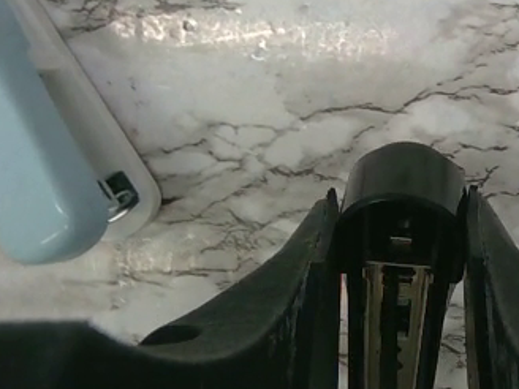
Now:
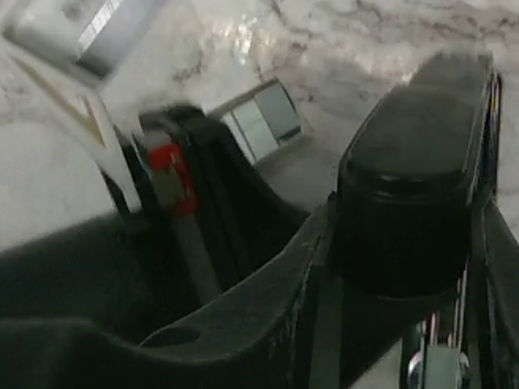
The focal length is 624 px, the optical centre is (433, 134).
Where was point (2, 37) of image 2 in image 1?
moved
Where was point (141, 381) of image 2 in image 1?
on the gripper
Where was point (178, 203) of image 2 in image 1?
moved
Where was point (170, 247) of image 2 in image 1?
moved
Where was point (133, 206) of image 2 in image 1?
moved
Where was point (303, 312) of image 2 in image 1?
on the gripper
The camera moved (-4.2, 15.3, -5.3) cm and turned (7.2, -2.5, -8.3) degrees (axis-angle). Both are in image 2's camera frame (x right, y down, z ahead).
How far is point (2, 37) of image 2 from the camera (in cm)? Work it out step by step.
Match in image 1: it moved, so can't triangulate
Estimated depth: about 13.5 cm
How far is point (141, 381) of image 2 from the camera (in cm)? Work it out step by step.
Match in image 1: it moves with the camera, so can't triangulate
Estimated depth: about 5.0 cm
